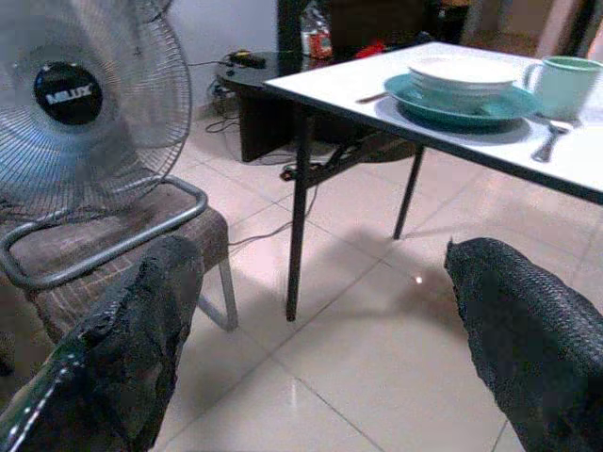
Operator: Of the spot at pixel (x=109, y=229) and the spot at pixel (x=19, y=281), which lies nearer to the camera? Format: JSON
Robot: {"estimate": "spot at pixel (x=19, y=281)"}
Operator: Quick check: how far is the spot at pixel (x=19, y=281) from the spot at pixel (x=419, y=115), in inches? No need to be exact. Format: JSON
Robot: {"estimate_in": 28}
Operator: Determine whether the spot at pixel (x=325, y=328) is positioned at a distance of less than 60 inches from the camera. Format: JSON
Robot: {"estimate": true}
